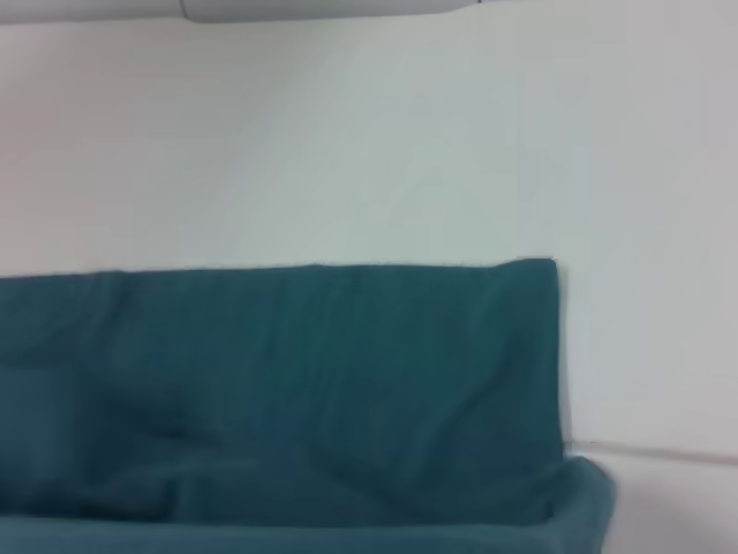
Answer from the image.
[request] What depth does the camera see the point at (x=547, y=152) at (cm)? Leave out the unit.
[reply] 60
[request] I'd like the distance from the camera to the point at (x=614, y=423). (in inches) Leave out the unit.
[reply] 16
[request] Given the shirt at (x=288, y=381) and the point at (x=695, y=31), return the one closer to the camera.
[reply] shirt at (x=288, y=381)
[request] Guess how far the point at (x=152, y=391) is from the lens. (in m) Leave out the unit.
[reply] 0.47
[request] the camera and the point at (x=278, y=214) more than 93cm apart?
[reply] No
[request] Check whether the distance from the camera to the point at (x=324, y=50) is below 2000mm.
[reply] Yes
